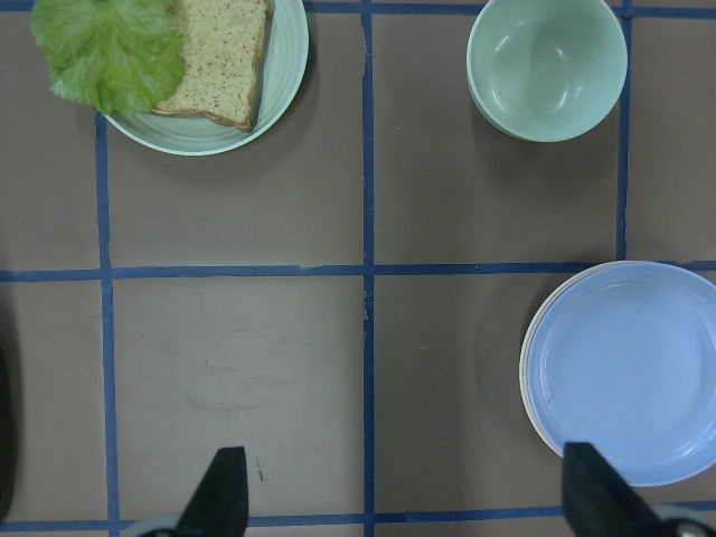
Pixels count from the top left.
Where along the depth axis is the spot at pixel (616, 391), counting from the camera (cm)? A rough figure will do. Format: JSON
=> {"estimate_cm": 50}
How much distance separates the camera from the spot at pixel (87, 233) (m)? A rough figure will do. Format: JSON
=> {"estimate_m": 0.47}
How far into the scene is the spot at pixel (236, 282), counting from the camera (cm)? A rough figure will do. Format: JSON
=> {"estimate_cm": 48}
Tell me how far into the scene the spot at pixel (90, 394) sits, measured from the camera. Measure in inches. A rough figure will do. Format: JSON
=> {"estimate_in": 19}
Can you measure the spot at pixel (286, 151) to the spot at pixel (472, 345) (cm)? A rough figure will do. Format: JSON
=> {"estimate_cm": 25}
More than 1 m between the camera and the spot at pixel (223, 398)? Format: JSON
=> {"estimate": false}
